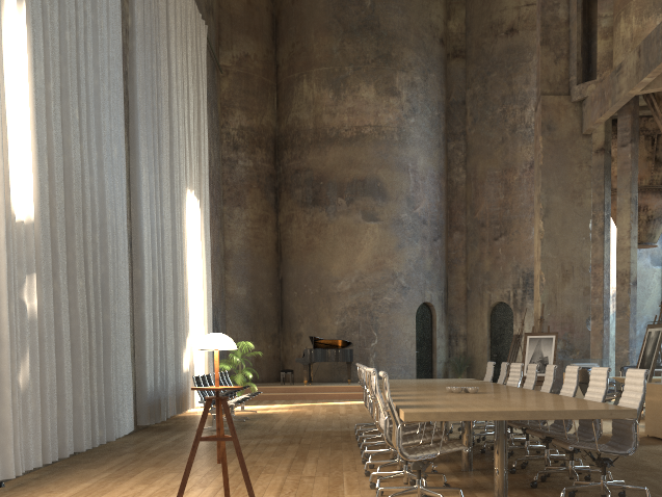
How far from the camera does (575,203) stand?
19.4 m

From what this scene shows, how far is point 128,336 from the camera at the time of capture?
42.8 feet

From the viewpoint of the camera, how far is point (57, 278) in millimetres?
9803

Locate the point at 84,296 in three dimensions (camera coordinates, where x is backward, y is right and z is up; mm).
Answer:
(-10820, -2814, -575)

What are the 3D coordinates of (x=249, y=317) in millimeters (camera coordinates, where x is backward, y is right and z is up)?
(-26296, -2296, -1966)

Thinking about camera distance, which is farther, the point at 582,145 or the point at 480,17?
the point at 480,17

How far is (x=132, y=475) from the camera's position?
8.73 m

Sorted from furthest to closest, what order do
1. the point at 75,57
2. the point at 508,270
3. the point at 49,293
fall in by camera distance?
the point at 508,270, the point at 75,57, the point at 49,293

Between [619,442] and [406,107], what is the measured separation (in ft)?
67.7

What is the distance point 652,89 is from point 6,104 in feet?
37.6

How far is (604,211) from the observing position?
2037 centimetres

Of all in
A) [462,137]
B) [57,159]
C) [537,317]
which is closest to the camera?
[57,159]

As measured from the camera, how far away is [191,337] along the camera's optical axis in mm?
18352

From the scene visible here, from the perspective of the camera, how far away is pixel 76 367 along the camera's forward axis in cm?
1027

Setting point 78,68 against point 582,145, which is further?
point 582,145

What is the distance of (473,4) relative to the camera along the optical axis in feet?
92.4

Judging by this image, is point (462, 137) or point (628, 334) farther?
point (462, 137)

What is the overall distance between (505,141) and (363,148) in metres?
4.11

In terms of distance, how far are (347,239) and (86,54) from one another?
48.4 ft

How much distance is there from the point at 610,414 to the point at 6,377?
517 centimetres

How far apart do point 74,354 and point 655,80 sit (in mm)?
11168

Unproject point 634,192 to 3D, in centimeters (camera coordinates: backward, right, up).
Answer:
(-1864, 614, 114)

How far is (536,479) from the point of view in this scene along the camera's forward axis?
742 centimetres
